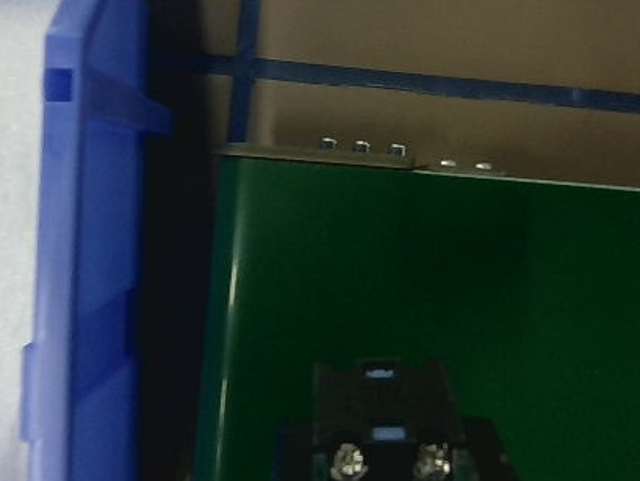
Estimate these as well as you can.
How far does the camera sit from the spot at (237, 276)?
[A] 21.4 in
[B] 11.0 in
B
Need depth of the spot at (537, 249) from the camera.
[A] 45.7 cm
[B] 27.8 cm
B
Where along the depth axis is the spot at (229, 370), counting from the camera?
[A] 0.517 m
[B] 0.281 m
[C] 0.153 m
B
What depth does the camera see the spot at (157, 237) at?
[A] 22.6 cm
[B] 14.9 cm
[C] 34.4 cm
C
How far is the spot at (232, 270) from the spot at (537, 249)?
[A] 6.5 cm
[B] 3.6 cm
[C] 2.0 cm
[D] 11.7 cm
D
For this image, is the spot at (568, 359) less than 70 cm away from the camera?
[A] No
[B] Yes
B
